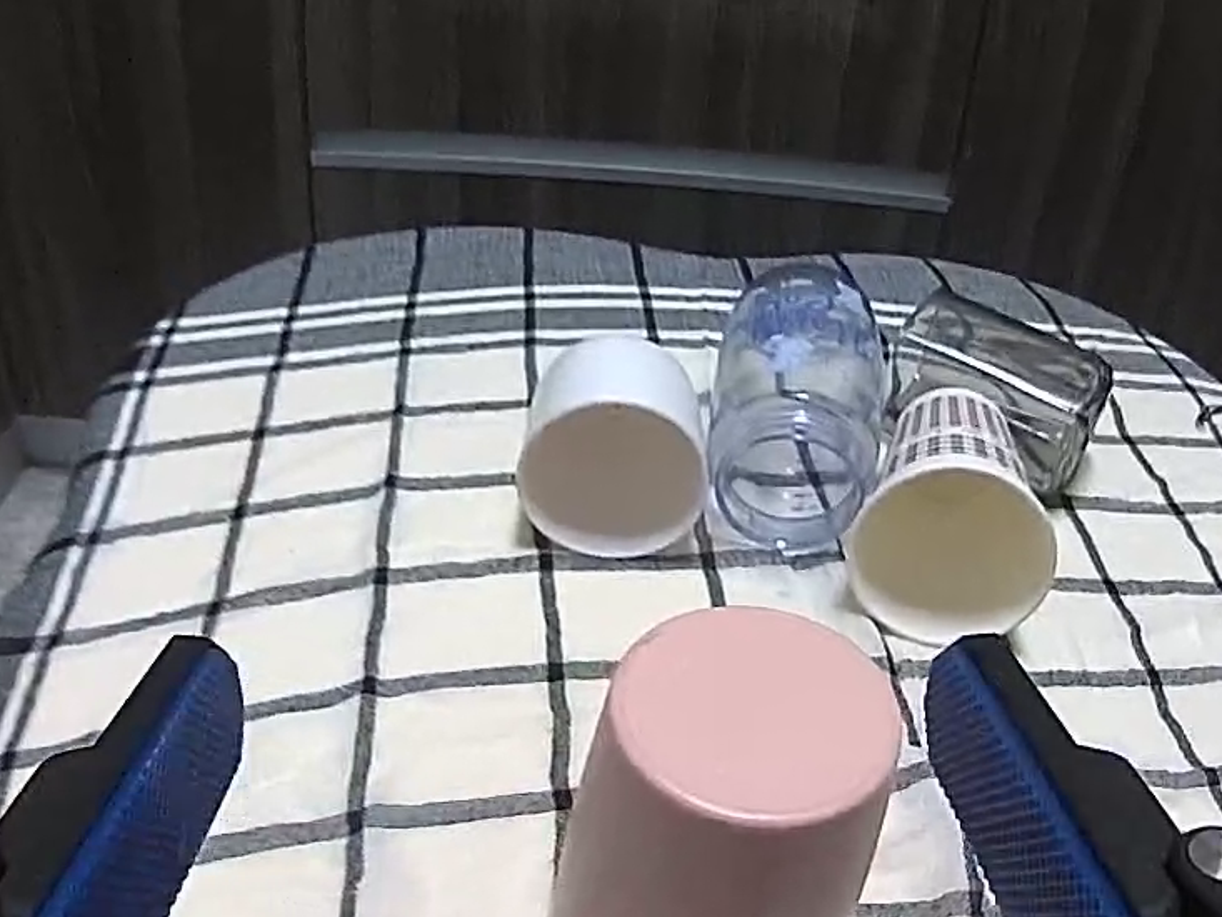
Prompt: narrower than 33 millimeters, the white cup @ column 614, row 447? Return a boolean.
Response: False

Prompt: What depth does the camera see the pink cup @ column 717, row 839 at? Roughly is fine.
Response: The pink cup @ column 717, row 839 appears at a camera distance of 167 millimeters.

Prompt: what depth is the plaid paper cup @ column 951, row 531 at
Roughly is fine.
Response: Measured from the camera, the plaid paper cup @ column 951, row 531 is 333 millimeters away.

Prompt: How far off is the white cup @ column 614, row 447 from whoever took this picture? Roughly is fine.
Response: From the lens, the white cup @ column 614, row 447 is about 357 millimeters away.

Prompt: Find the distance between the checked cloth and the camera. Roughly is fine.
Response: The scene depth at the checked cloth is 356 millimeters.

